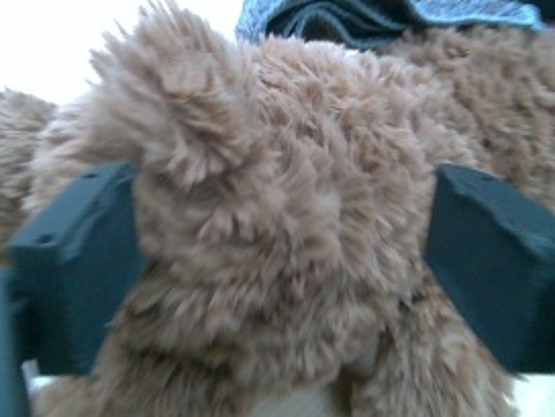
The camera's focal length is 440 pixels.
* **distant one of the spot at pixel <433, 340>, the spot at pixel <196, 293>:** spot at pixel <433, 340>
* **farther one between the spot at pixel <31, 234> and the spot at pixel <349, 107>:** spot at pixel <349, 107>
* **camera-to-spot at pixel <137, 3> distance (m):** 0.356
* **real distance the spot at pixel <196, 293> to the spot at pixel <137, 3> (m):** 0.312
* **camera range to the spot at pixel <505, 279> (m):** 0.079
